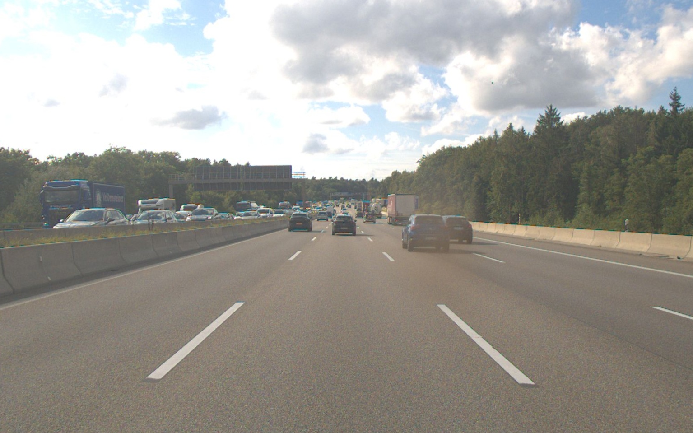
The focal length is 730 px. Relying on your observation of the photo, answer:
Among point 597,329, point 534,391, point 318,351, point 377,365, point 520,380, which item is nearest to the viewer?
point 534,391

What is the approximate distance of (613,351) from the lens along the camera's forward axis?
27.4 ft

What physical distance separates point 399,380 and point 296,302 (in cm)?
628

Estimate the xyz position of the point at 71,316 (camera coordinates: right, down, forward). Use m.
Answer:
(-4.06, 1.41, 10.81)

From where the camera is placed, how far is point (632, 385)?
667 cm

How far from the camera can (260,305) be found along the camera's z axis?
12347 millimetres

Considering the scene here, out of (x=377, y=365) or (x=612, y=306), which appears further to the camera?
(x=612, y=306)

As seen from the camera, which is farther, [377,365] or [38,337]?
[38,337]

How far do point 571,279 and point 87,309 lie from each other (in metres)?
11.5

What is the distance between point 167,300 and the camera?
42.6 feet

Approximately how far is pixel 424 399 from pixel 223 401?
5.51 ft

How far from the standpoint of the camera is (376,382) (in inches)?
267

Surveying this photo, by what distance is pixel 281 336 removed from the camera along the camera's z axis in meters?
9.22

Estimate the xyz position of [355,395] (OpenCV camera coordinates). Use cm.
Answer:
(8, 146, 623)

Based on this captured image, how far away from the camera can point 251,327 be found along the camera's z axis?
9992 millimetres

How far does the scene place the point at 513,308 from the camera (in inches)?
472

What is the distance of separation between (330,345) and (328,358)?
31.6 inches

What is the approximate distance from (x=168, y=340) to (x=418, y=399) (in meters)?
3.92

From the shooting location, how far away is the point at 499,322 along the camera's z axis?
10.4 m

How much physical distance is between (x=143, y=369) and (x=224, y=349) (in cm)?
122

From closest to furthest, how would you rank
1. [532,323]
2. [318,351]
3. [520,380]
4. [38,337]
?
[520,380] < [318,351] < [38,337] < [532,323]

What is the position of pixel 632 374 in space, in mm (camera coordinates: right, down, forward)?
(2764, 1461, 7017)

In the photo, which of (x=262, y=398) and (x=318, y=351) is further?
(x=318, y=351)
